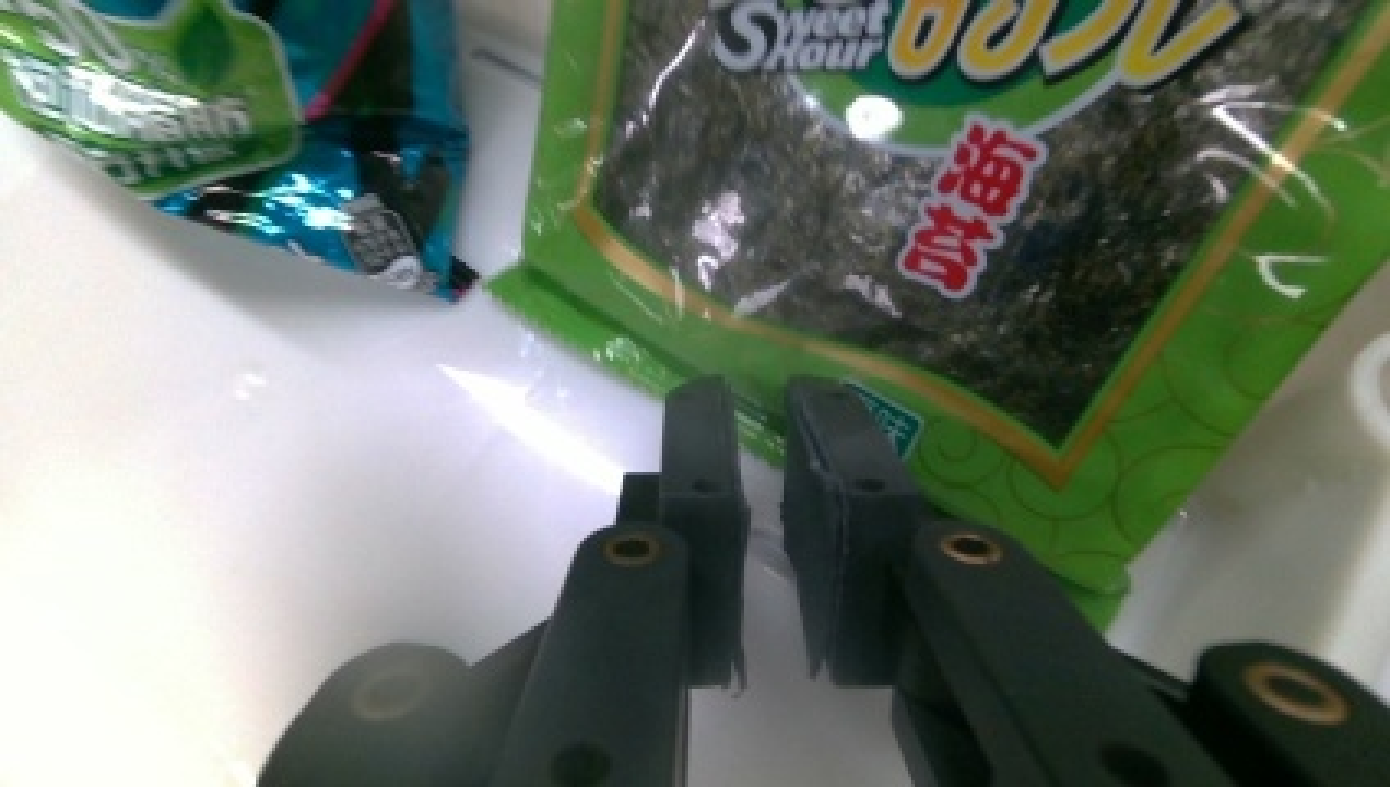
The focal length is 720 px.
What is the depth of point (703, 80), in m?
0.102
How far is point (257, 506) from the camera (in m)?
0.129
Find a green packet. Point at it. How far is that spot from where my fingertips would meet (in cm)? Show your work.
Where the fingertips would meet: pixel (749, 433), depth ~ 11.2 cm
Green packet: pixel (1014, 211), depth ~ 8.9 cm
Ahead = object depth - fingertip depth = 8.9 - 11.2 = -2.3 cm
Right of the fingertips ~ 3.1 cm
Down from the fingertips ~ -2.9 cm
Distance = sqrt(ahead**2 + right**2 + down**2) = sqrt((-2.3)**2 + 3.1**2 + (-2.9)**2) = 4.8 cm
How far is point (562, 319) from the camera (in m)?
0.129
